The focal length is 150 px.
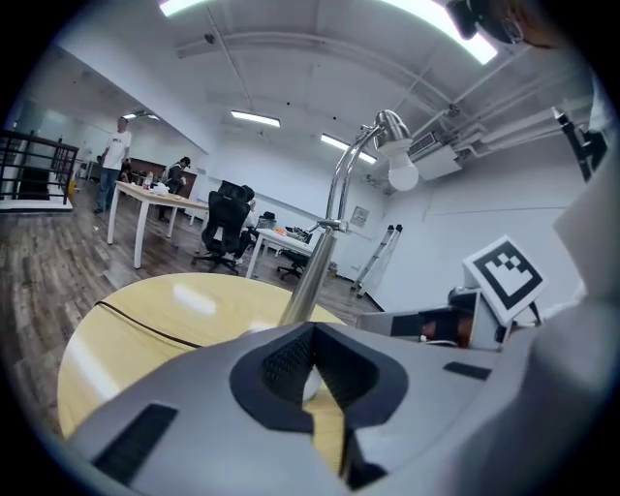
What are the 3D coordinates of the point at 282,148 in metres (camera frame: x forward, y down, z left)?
(3.931, -3.099, 0.910)

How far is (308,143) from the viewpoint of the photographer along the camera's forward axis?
3598 mm

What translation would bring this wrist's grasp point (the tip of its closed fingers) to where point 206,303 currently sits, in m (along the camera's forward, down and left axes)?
(0.182, 0.076, 0.258)

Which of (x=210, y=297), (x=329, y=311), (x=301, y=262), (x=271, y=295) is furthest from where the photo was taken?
(x=301, y=262)

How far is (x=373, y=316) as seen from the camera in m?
0.138

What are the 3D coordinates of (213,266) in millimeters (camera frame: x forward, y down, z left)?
(1654, 226, 1255)

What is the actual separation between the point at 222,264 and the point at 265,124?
3908 millimetres

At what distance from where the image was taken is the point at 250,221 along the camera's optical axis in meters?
1.750

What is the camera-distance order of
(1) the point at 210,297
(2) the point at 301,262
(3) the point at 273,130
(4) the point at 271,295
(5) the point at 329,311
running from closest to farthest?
(1) the point at 210,297
(4) the point at 271,295
(5) the point at 329,311
(2) the point at 301,262
(3) the point at 273,130

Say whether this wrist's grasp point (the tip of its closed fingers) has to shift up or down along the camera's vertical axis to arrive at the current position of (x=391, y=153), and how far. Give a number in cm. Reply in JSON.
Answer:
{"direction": "up", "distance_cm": 20.7}

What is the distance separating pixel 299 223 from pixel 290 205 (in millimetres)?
590

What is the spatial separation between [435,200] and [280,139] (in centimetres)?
433.0

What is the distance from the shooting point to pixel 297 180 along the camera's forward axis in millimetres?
4061

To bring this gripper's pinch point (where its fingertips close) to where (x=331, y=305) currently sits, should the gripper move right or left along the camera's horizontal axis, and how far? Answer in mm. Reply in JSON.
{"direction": "right", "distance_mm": 313}

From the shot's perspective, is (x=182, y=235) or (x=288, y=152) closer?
(x=182, y=235)

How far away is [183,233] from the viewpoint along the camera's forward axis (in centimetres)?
242.9

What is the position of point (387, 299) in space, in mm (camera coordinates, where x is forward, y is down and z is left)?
(2682, 1027, -1538)

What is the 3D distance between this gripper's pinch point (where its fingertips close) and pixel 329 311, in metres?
2.132

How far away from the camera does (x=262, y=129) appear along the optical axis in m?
3.455

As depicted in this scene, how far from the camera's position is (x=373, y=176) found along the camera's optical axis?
3.732 metres

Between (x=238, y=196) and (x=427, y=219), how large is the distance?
3196 mm

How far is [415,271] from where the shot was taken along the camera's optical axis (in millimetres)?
2294

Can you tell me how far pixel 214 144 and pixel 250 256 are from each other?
395.5 centimetres

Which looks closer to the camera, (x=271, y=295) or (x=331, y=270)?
(x=271, y=295)

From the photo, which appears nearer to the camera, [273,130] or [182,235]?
[182,235]

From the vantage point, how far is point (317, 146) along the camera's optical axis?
3.606 metres

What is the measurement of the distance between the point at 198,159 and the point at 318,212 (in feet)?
14.375
